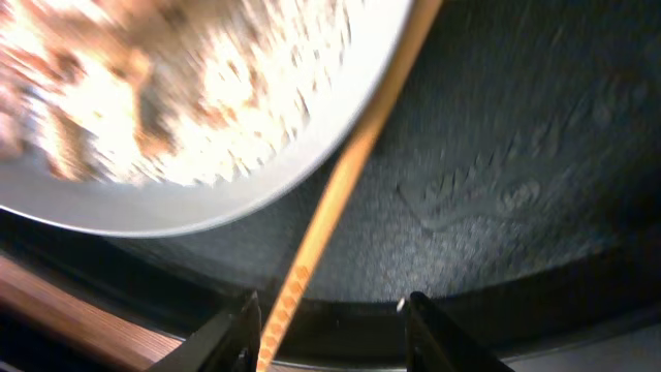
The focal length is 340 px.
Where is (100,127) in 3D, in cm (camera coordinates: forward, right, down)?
(11.1, -7.6, -1.9)

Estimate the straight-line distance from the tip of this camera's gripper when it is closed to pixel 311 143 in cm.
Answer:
4.8

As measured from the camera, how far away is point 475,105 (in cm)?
10.9

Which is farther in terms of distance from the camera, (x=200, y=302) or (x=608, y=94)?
(x=200, y=302)

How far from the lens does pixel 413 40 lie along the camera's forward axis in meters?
0.097

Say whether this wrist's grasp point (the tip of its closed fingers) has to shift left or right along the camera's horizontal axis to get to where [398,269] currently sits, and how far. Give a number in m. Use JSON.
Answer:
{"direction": "right", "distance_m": 0.030}

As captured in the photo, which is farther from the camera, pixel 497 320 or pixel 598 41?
pixel 497 320

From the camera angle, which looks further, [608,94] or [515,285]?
[515,285]

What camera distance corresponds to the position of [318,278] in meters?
0.146

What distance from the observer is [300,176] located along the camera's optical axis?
3.99 inches

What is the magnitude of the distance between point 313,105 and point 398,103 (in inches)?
1.18

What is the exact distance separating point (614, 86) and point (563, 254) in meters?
0.065

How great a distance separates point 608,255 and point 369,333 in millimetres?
100

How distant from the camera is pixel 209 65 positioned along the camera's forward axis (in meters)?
0.096

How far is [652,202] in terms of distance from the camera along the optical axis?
0.119 meters

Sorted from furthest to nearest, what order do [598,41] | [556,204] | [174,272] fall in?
[174,272] > [556,204] > [598,41]

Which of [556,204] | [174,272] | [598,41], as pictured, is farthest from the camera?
[174,272]

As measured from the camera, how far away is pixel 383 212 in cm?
12.9

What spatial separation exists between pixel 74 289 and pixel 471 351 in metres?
0.162

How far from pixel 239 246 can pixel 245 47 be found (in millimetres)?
82

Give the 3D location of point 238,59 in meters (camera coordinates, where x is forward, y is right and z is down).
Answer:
(0.094, -0.025, -0.035)

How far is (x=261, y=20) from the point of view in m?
0.089

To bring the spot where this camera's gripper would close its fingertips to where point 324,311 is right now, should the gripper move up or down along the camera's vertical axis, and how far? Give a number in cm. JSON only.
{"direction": "down", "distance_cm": 2.3}

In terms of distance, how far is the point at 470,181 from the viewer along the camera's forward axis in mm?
121

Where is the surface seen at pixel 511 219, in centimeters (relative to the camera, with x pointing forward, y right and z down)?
(12.6, 7.0, 1.3)

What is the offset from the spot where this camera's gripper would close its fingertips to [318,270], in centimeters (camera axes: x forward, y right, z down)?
(4.9, -0.4, 0.2)

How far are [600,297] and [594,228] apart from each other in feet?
0.086
